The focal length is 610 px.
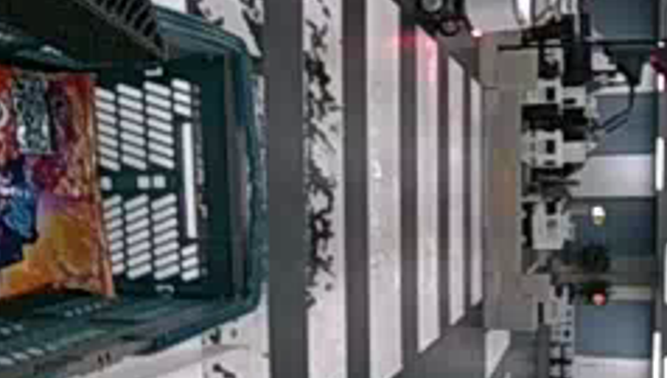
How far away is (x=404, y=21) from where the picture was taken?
3.86 meters

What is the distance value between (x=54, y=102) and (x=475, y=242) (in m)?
5.70

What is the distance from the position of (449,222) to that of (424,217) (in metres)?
0.77

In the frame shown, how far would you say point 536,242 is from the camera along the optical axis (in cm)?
846.2

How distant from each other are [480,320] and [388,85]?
3.49 metres

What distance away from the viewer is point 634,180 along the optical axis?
12231 mm

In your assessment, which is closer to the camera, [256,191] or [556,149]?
[256,191]

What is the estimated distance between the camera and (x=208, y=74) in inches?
18.27

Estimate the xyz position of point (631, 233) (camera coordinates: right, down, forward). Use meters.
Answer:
(6.232, 0.925, 12.096)

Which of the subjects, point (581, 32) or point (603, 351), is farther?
point (603, 351)

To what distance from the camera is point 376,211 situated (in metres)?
3.34

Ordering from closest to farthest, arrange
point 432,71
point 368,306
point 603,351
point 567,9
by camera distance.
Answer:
point 368,306 < point 432,71 < point 567,9 < point 603,351

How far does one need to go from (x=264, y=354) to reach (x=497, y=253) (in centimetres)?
480.3

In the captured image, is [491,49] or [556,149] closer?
[491,49]

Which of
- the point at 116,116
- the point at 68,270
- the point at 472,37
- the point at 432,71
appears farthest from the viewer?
the point at 472,37

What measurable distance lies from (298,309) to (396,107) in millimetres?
1625

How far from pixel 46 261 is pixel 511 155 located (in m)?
6.99

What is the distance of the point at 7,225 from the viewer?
401 millimetres

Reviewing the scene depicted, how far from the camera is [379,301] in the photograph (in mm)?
3373

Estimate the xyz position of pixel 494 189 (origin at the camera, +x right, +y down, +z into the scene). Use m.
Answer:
(1.822, 0.002, 6.730)

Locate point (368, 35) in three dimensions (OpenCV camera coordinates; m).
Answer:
(0.194, -0.808, 3.267)

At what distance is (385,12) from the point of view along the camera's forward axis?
3.53 meters

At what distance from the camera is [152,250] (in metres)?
0.49
